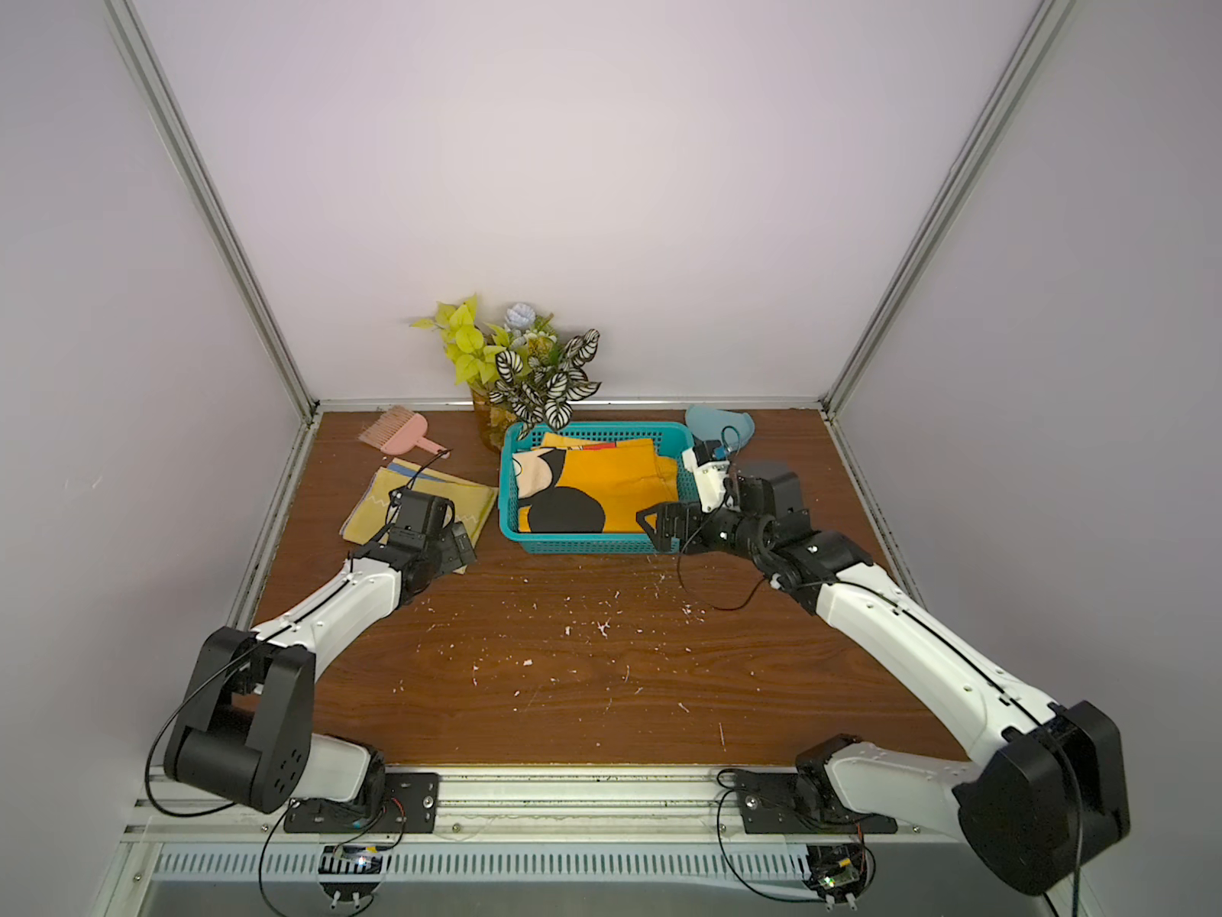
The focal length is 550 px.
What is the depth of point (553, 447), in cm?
105.4
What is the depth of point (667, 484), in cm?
99.7
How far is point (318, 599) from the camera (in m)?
0.54
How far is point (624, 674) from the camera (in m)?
0.86
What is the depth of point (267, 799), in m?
0.42
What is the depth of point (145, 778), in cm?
41.5
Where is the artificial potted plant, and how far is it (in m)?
(525, 371), 0.936 m
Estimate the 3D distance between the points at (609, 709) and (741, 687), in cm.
20.7
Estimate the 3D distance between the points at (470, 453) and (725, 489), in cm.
58.8
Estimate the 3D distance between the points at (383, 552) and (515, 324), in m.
0.49
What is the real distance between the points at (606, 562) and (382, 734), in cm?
45.2
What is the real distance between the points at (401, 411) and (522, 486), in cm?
37.8
